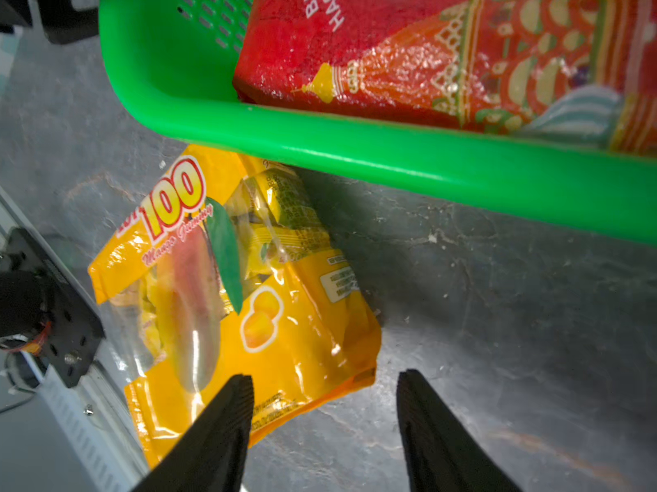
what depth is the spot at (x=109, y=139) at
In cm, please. 28.0
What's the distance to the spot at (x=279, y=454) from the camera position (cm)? 19.6
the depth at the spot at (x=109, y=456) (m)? 0.258
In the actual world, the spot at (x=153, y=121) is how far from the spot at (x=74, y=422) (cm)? 32.0
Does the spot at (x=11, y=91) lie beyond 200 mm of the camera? Yes.
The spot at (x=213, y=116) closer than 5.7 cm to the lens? No.
